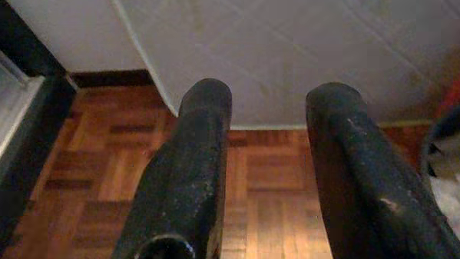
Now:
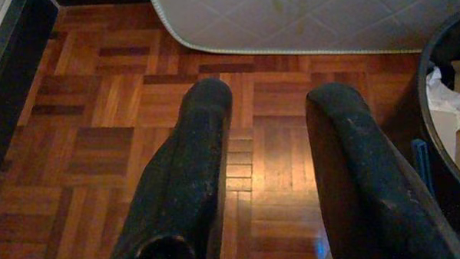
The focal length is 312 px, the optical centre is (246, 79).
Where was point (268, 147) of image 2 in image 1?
[261, 220]
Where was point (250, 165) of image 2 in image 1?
[244, 237]
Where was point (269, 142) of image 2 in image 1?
[262, 214]
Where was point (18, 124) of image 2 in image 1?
[31, 198]
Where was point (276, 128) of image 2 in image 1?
[268, 201]
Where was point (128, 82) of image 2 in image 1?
[133, 158]
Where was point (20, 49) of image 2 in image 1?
[41, 128]
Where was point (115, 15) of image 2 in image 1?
[126, 96]
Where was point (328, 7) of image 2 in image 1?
[308, 90]
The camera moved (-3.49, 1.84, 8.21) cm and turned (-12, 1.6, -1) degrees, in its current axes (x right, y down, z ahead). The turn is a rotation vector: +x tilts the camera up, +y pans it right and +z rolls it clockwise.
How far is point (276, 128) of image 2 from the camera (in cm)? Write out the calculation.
Match in image 1: (268, 201)
Lens distortion: small
With the camera's turn undone = (268, 201) rotated by (12, -1.6, 1) degrees = (257, 131)
Parallax in x = 257 - 276 = -19 px
Pixels from centre = 257 - 246 = 11 px
Depth = (focal length * move right - pixels from centre * move ahead) / parallax = (312 * (-3.49) - 11 * 8.21) / (-19) = (-1088.88 - 90.31) / (-19) = -1179.19 / (-19) = 62.1 cm
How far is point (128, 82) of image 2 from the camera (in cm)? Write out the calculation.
Match in image 1: (133, 158)
Lens distortion: small
With the camera's turn undone = (133, 158) rotated by (12, -1.6, 1) degrees = (126, 89)
Parallax in y = 89 - 82 = 7 px, too small to triangulate
Estimated depth: about 69.2 cm
